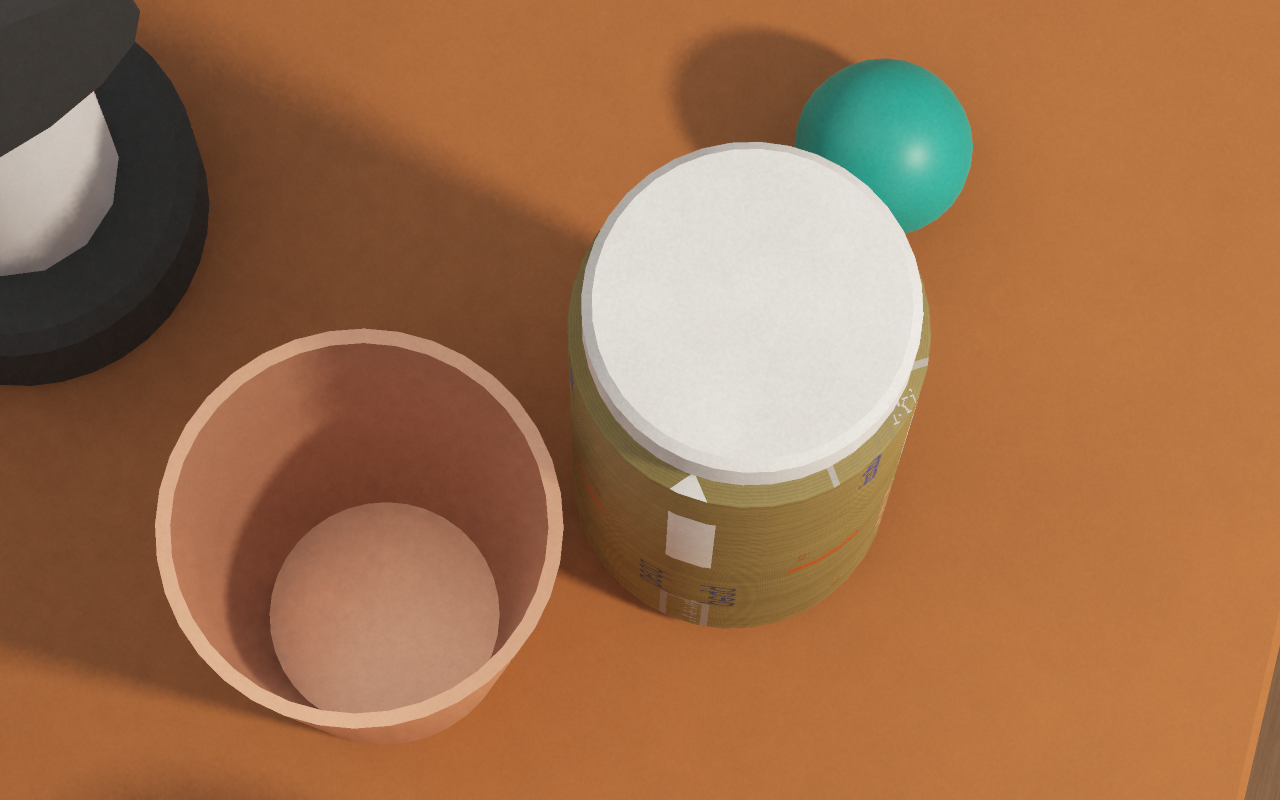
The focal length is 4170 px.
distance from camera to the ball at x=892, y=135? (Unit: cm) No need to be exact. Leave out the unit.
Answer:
91
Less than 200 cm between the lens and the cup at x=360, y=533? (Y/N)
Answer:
Y
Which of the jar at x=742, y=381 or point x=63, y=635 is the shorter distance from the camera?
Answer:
jar at x=742, y=381
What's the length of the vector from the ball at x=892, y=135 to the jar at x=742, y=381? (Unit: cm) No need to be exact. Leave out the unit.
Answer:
15
